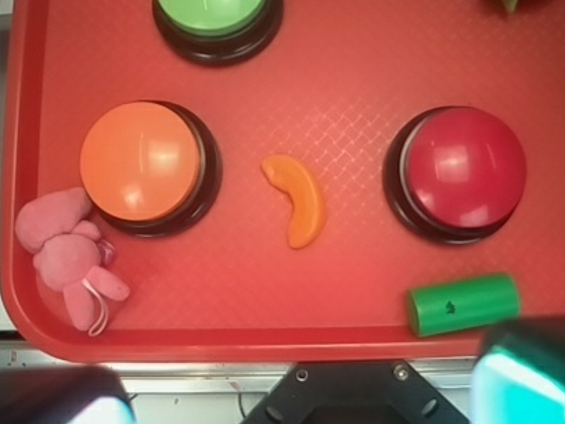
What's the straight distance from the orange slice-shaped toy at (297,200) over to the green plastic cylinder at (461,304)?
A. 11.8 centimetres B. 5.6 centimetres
A
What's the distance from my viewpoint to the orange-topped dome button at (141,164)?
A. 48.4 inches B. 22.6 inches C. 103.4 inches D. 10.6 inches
D
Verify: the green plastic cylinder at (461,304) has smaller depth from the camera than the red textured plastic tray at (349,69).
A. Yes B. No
A
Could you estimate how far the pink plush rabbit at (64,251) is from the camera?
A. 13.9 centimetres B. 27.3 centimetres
B
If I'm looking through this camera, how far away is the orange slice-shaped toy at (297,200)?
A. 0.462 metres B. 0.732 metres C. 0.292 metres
C
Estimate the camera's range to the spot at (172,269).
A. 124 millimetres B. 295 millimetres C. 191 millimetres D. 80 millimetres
B
